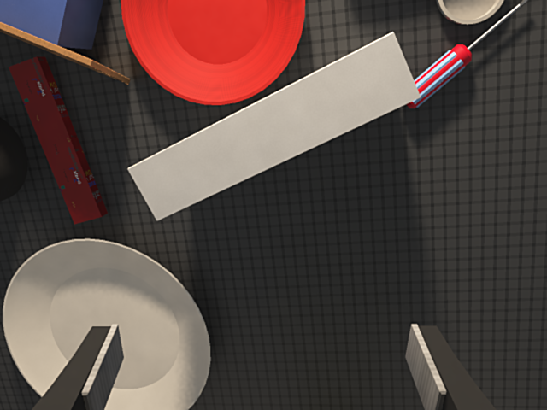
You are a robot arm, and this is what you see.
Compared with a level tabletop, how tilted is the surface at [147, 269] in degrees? around 28°
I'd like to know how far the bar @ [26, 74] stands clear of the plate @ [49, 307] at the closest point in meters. around 0.019 meters
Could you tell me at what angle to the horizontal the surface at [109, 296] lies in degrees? around 0°
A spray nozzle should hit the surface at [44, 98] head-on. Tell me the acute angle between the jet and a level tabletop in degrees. around 90°
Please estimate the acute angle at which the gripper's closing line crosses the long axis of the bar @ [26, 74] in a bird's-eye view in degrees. around 73°
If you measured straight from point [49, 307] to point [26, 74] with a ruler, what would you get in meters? around 0.263 meters
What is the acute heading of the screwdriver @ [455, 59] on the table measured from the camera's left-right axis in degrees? around 43°
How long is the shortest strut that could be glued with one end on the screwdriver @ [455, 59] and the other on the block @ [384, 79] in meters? around 0.005 meters
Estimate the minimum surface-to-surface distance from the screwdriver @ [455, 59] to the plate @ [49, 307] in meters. around 0.282 meters
